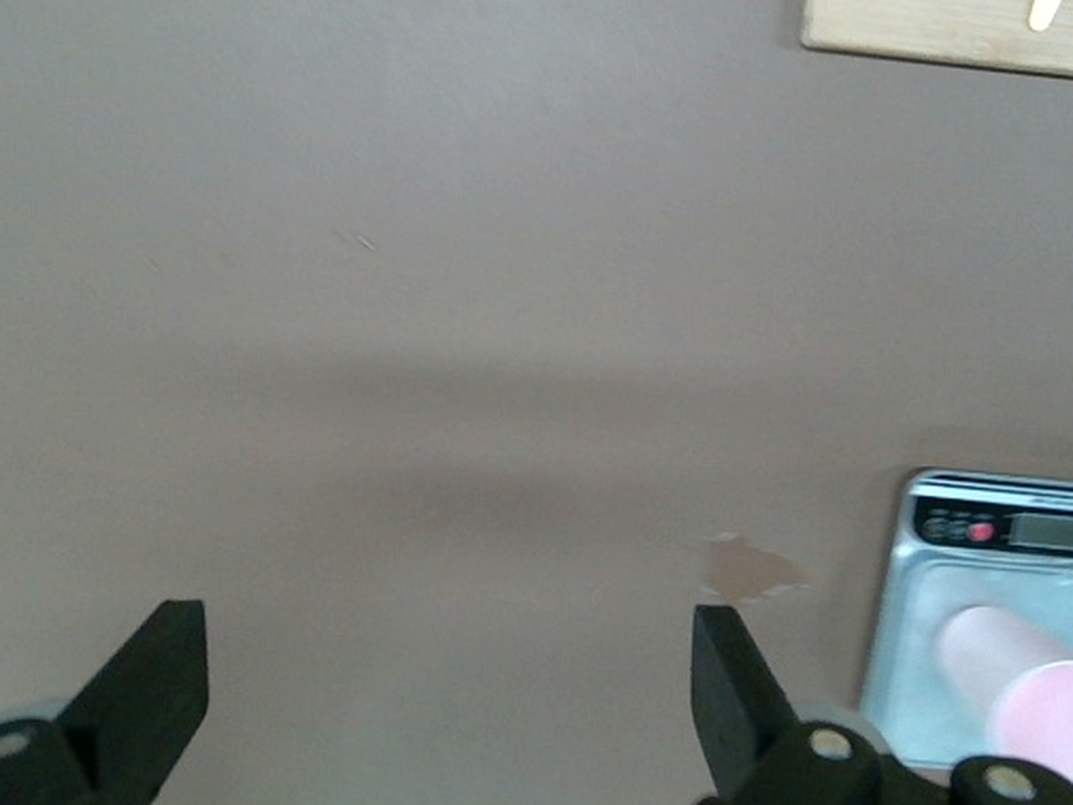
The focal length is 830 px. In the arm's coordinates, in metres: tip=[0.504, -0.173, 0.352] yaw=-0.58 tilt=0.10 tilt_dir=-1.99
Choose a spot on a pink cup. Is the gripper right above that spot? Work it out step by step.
Pink cup: pixel (1054, 708)
Going straight down, the gripper lands at: (478, 303)
Offset right in the picture ≈ 0.308 m
Offset up in the picture ≈ -0.209 m
Picture right, in the arm's axes = (cos(yaw), sin(yaw)) = (cos(-0.58), sin(-0.58)) = (0.836, -0.548)
Picture up, in the arm's axes = (-sin(yaw), cos(yaw)) = (0.548, 0.836)
Move = offset right · picture right + offset up · picture up = 0.308 · (0.836, -0.548) + (-0.209) · (0.548, 0.836) = (0.143, -0.344) m
Goal = tip + move = (0.504, -0.173) + (0.143, -0.344) = (0.647, -0.517) m
Length of the move = √(0.143² + (-0.344)²) = 0.373 m
Lined up (within 0.02 m)? 0.373 ≥ 0.02, so no
